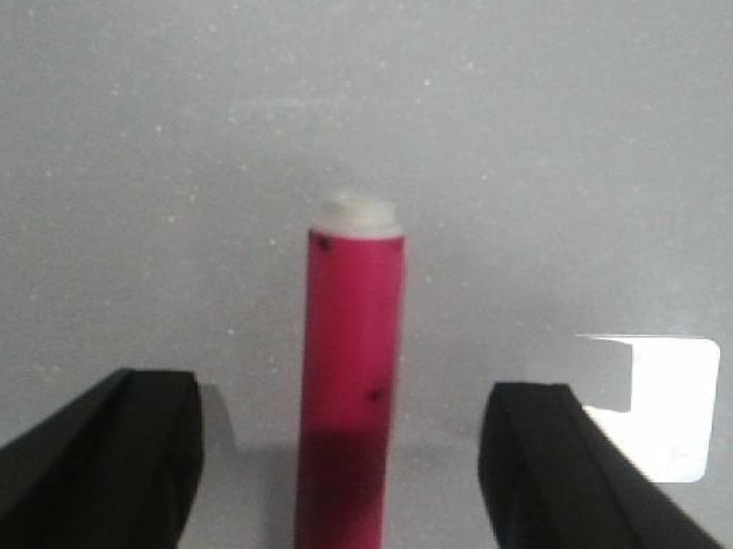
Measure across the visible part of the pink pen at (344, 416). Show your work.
Physical size: about 1.5 cm
Edge pixels: (300, 415), (392, 419)
Apparent size = sqrt((392 - 300)^2 + (419 - 415)^2) = 92 px
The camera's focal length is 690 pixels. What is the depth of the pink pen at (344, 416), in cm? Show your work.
Depth = focal length * physical size / apparent size = 690 * 1.5 / 92 = 11.2 cm
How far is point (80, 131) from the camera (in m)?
0.12
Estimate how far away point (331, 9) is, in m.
0.11
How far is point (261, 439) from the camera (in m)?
0.12
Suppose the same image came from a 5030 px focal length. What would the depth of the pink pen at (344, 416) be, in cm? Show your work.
Depth = focal length * physical size / apparent size = 5030 * 1.5 / 92 = 82.0 cm
